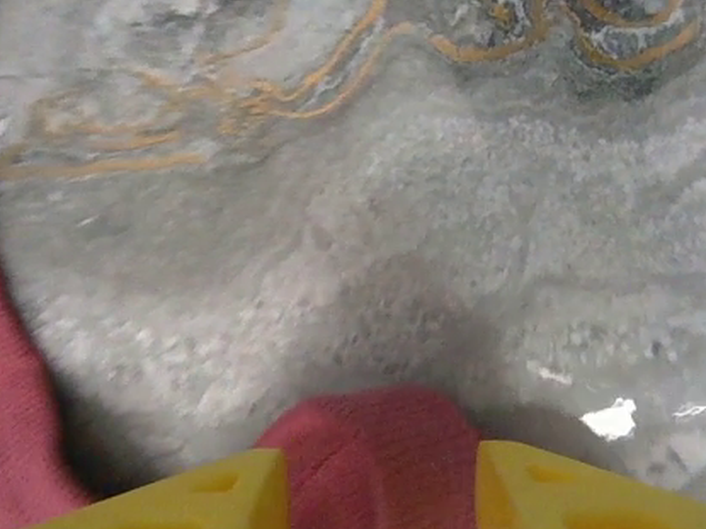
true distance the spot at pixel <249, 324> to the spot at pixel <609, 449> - 7.0 cm.
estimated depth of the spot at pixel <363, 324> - 12.3 cm.
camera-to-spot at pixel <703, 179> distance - 9.9 cm.
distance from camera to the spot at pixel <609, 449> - 11.7 cm.
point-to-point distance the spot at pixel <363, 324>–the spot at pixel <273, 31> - 5.4 cm.
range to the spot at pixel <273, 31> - 11.0 cm.
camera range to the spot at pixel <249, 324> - 13.0 cm.
